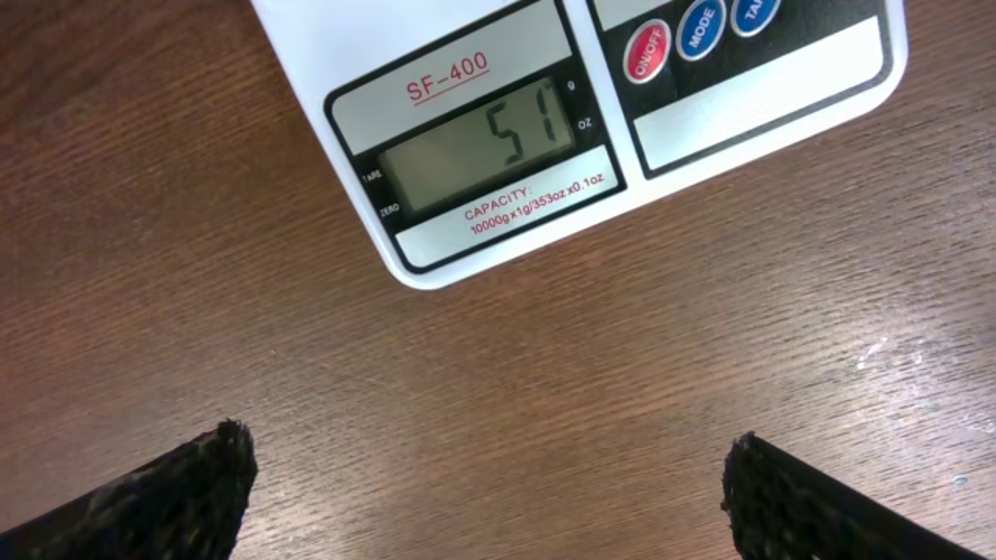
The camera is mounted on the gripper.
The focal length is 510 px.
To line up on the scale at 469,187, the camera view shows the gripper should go up.
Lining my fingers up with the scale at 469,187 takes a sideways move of 0.8 cm left.
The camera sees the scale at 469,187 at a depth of 14.4 cm.
